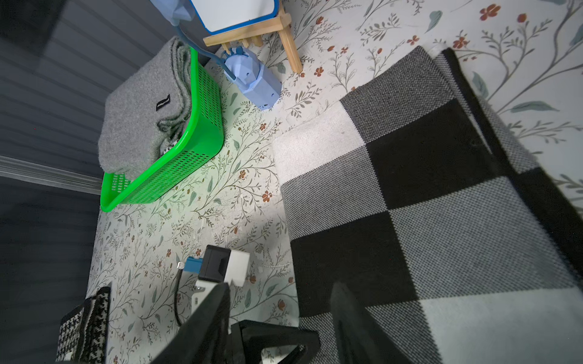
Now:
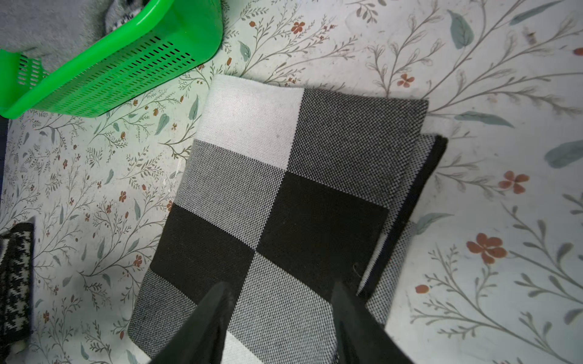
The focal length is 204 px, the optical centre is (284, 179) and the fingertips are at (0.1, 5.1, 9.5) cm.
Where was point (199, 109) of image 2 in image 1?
[213, 184]
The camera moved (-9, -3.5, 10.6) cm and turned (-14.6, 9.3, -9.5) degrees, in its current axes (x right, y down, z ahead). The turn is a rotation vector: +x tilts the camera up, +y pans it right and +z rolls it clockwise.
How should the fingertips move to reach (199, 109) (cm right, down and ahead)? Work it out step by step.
Match in image 1: (213, 184)
Lens distortion: small
Corrected for the turn = (213, 184) rotated by (14.6, -9.3, 9.5) degrees = (175, 113)
Disparity in x = 175 - 199 = -24 px
Pixels from centre = 175 - 284 = -109 px
Depth = (focal length * move right - pixels from centre * move ahead) / disparity = (204 * (-9) - (-109) * 10.6) / (-24) = (-1836 - (-1155.4)) / (-24) = -680.6 / (-24) = 28.4 cm
Right of the camera ≈ -11.8 cm
Down from the camera ≈ -9.1 cm
Offset = (right, down, depth) - fingertips = (-11.8, -9.1, 28.4) - (0.1, 5.1, 9.5) = (-11.9, -14.2, 18.9) cm
Between the fingers? no
